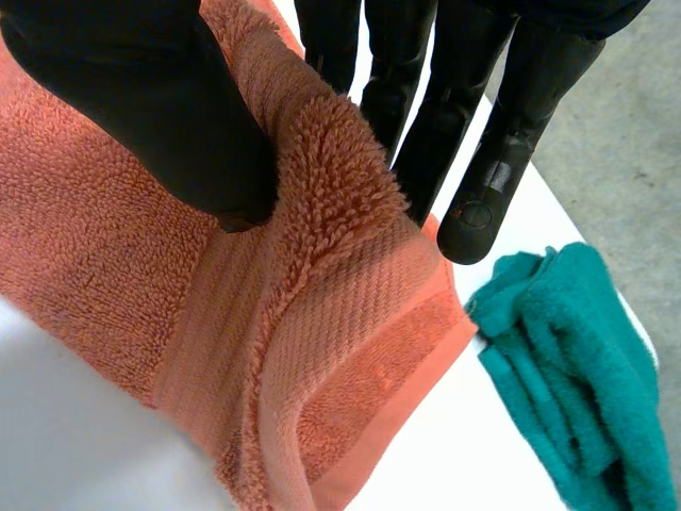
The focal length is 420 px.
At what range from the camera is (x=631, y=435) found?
0.263 metres

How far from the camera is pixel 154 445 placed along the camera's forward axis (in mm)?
152

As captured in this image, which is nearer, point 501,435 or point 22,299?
point 22,299

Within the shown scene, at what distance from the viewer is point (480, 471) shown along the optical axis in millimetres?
254

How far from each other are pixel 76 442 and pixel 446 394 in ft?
0.668

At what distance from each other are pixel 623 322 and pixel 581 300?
0.120 metres

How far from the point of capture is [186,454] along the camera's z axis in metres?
0.158

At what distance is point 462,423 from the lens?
0.864ft

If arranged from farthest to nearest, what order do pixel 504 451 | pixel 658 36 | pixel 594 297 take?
pixel 658 36 > pixel 594 297 > pixel 504 451

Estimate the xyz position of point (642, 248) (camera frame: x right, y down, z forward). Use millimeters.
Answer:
(442, -5, 601)

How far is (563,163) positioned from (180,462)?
66.1 centimetres

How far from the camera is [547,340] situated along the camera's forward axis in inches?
10.76

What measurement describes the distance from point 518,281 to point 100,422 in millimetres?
314

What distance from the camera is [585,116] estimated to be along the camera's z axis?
1.967 ft

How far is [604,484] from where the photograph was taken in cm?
28.8

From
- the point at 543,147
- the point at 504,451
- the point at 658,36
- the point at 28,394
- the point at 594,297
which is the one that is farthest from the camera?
the point at 543,147

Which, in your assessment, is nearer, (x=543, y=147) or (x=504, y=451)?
(x=504, y=451)

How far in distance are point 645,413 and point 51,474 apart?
323 millimetres

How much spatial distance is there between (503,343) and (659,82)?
481 mm

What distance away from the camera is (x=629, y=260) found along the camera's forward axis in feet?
2.013

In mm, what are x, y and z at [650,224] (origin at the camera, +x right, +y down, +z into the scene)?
(444, -40, 587)

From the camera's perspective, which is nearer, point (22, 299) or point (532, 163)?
point (22, 299)

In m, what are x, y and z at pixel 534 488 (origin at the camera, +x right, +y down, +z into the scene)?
(0.132, 0.158, 0.278)
